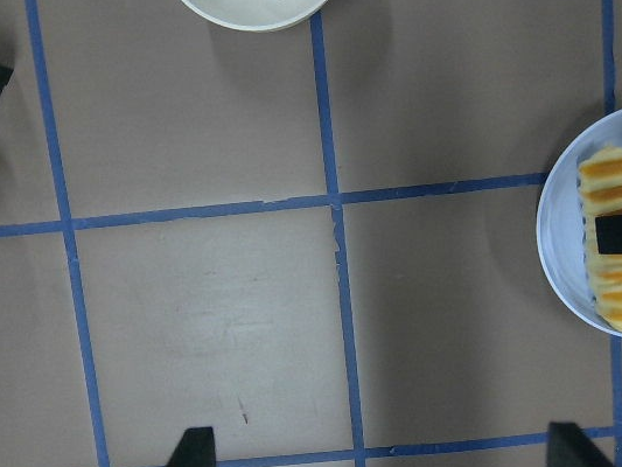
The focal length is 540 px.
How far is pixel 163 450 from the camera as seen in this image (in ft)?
1.68

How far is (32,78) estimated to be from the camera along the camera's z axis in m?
0.48

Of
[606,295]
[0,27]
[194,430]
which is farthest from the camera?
[0,27]

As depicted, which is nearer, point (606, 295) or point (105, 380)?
point (606, 295)

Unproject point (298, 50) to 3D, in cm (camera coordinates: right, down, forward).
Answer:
(-1.1, -15.5, 46.2)

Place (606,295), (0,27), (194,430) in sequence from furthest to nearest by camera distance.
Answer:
(0,27) > (606,295) > (194,430)

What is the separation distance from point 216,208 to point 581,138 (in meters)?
0.31

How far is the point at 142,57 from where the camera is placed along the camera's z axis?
18.52 inches

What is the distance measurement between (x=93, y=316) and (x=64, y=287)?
3.7cm

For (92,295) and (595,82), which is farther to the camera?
(92,295)

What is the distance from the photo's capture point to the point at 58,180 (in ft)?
1.60

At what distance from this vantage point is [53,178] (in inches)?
19.18

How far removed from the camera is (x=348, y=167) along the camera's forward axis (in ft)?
1.54

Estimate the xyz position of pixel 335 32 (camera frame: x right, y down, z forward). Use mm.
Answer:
(21, -170, 458)

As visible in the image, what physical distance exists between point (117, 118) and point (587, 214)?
0.41 m

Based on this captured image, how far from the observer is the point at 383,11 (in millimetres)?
454

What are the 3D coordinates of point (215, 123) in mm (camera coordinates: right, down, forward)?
(-82, -95, 473)

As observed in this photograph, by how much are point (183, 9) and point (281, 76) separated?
9.8 cm

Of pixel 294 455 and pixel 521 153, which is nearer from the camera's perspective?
pixel 521 153

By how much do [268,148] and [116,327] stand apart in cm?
21.4

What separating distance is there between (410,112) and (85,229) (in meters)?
0.30

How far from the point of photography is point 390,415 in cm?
49.4

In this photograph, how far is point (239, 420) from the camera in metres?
0.50
